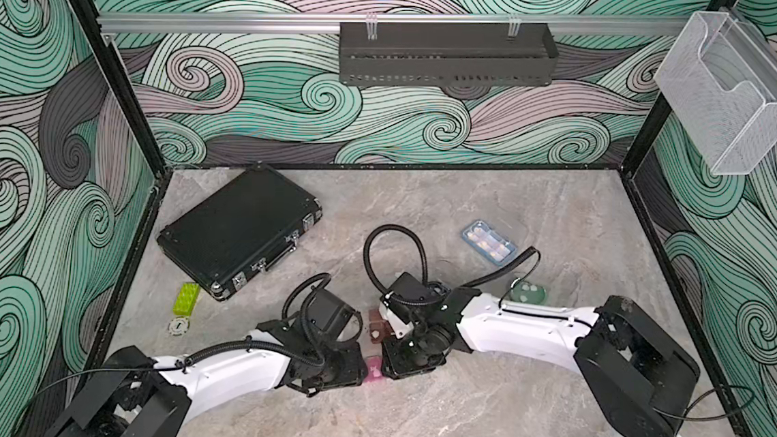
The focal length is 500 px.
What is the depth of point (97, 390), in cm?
45.8
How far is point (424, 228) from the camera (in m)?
1.118
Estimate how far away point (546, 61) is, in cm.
94.4
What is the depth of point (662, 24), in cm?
97.0
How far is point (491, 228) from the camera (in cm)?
109.9
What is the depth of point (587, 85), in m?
1.113
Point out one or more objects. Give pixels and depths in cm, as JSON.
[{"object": "black hard case", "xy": [225, 240], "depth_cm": 104.8}]
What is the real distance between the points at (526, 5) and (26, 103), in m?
0.907
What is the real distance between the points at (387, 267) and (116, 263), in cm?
59.5
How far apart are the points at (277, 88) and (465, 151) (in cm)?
48.6
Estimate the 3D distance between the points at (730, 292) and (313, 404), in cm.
81.0
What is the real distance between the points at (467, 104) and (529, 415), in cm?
66.9
